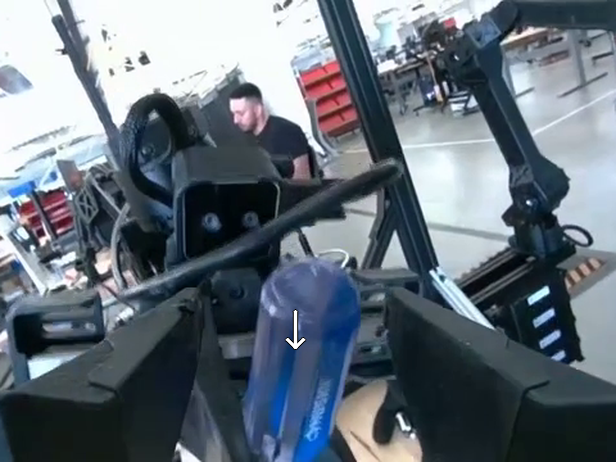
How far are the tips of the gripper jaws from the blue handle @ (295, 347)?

That's about 12 millimetres.

